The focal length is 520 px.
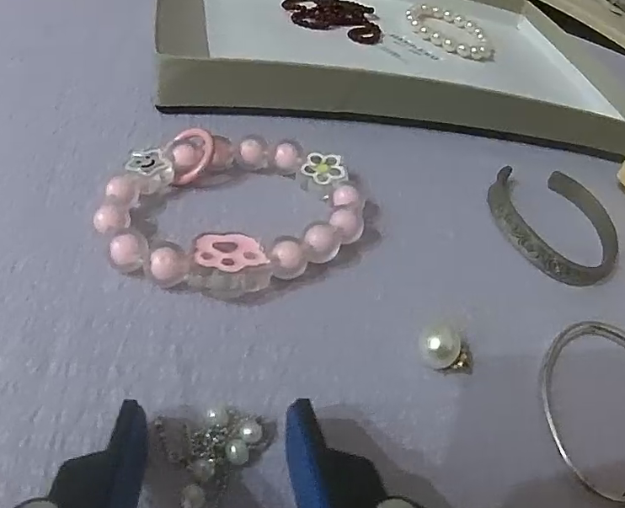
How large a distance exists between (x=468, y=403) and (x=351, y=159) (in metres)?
0.110

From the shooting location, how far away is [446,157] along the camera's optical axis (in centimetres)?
23.0

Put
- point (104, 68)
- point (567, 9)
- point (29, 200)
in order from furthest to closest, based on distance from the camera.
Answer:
1. point (567, 9)
2. point (104, 68)
3. point (29, 200)

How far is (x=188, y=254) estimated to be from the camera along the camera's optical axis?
152 millimetres

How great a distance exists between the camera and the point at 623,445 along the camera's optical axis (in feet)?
0.488

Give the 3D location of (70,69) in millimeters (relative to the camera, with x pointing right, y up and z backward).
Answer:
(-116, 95, -226)

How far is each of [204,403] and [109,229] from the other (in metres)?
0.064

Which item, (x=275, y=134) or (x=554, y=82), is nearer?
(x=275, y=134)

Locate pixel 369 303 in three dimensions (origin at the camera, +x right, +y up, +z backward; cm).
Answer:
(1.8, -1.6, -16.4)

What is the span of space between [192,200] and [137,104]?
0.223 ft

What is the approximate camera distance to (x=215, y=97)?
209 mm

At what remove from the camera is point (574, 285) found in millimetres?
193

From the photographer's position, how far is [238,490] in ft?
0.382

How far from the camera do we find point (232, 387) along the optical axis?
13.5 cm

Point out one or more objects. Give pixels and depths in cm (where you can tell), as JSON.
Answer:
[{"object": "cuff", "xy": [549, 238], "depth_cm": 20.9}, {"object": "dark red bracelet", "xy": [330, 17]}, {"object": "white pearl bracelet", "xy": [450, 32]}, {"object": "grey tray", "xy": [389, 99], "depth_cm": 22.6}, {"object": "silver bangle", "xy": [608, 415]}, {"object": "pearl cluster earring", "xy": [216, 457], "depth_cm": 12.0}]

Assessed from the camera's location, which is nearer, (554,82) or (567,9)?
(554,82)

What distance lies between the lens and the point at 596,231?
0.735 feet

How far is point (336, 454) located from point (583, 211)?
199 millimetres
